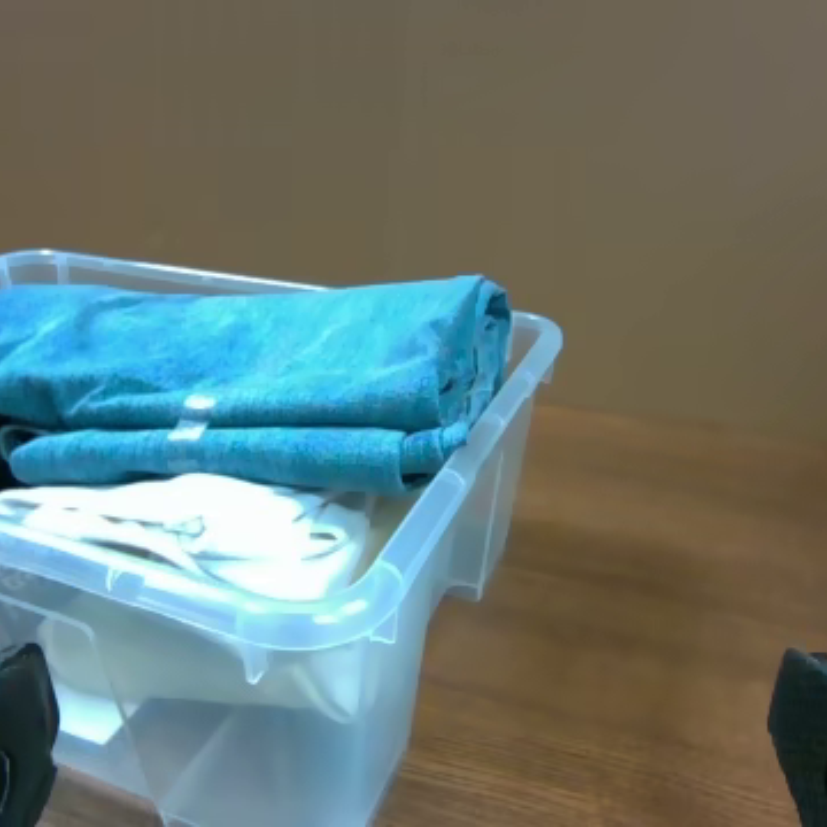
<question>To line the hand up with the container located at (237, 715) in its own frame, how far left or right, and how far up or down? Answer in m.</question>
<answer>Left: 0.061 meters and down: 0.112 meters.</answer>
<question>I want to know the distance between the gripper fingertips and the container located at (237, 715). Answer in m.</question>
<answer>About 0.161 meters.</answer>
